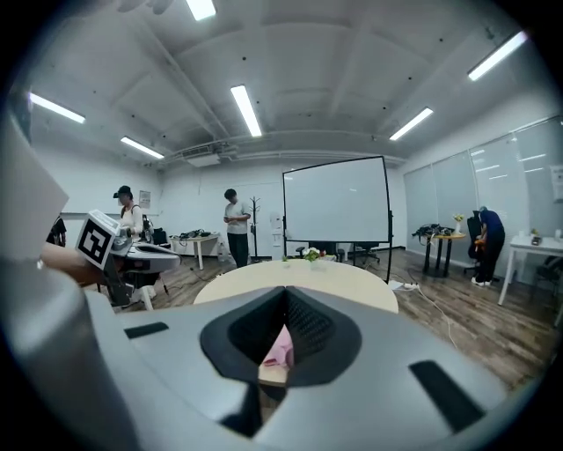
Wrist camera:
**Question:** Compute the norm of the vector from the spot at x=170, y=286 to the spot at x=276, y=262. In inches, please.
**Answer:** Approximately 88.1 in.

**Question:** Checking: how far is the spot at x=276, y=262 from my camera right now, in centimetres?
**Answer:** Approximately 110.5 cm.

